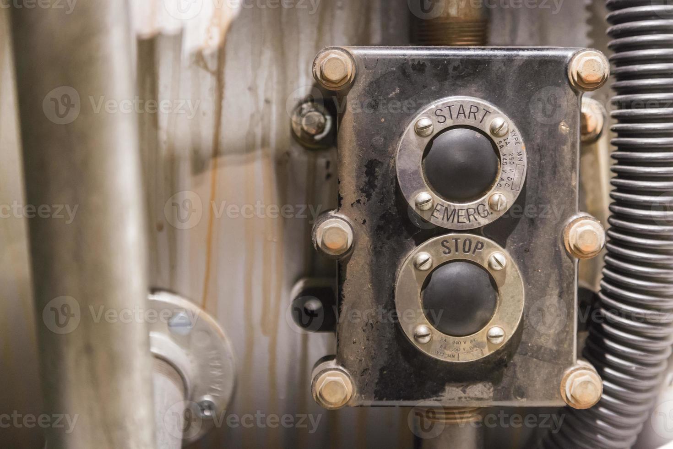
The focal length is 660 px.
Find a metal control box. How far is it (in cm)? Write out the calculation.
Pixel: (458, 225)
Edge pixels: (455, 405), (460, 50)
Span in pixels = √((460 - 455)² + (405 - 50)²) = 355 px
Physical span ≈ 16.5 cm
Distance from the camera = focal length · physical span / span in pixels = 660 · 16.5 / 355 = 30.7 cm
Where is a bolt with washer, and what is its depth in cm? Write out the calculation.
Pixel: (312, 124)
Edge pixels: (302, 102), (320, 147)
Span in pixels = √((320 - 302)² + (147 - 102)²) = 48 px
Physical span ≈ 2.6 cm
Distance from the camera = focal length · physical span / span in pixels = 660 · 2.6 / 48 = 35.8 cm
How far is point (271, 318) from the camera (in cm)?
38.3
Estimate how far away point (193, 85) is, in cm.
37.0
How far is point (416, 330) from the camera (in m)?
0.304
